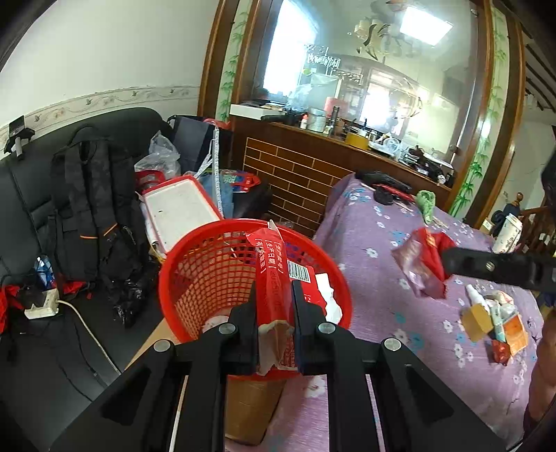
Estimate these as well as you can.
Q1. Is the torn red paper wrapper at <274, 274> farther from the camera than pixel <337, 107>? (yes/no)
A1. No.

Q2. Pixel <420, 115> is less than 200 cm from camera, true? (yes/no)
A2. Yes.

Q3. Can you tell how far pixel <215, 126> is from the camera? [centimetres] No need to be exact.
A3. Approximately 89 cm.

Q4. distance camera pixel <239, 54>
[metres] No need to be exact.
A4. Approximately 0.84 m.

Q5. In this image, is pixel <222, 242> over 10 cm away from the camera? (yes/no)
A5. Yes.

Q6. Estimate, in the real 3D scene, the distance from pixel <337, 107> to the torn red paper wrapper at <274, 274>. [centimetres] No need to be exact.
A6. Approximately 107 cm.

